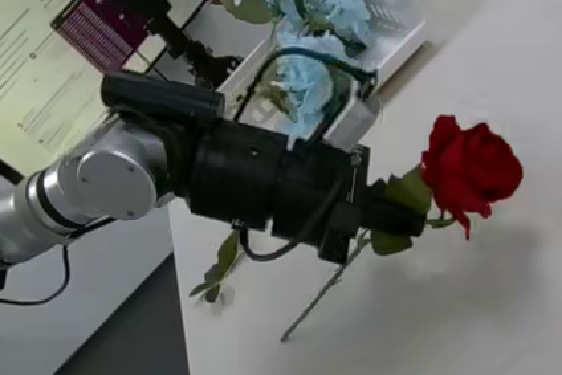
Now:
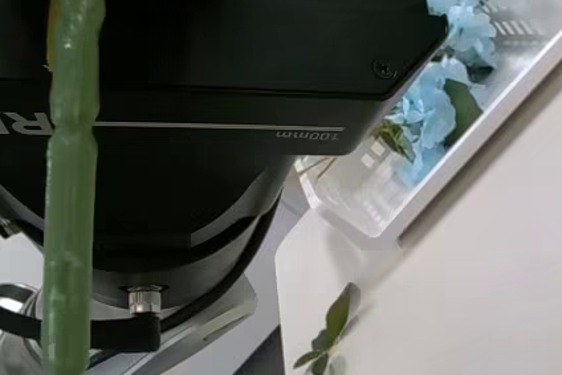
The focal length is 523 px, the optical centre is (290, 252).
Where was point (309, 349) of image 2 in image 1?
[202, 280]
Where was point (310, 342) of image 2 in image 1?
[204, 275]
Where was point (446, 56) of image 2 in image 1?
[327, 32]
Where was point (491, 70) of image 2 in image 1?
[364, 48]
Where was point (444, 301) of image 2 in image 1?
hidden
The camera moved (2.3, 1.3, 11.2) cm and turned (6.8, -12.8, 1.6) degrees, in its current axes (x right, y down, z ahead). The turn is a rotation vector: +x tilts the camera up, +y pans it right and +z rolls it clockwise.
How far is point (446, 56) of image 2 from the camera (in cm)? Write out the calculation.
In image 1: (327, 32)
Lens distortion: small
With the camera's turn undone = (327, 32) rotated by (-6.8, 12.8, -1.6) degrees = (439, 92)
Shift in y = 92 - 56 = 36 px
Pixels from centre = 92 - 252 = -160 px
Depth = (focal length × move down - pixels from centre × move ahead) / shift = (523 × 1.3 - (-160) × 11.2) / 36 = (679.9 - (-1792)) / 36 = 2471.9 / 36 = 68.7 cm
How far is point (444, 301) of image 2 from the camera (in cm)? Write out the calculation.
In image 1: hidden, so can't triangulate
Depth ≈ 51.5 cm
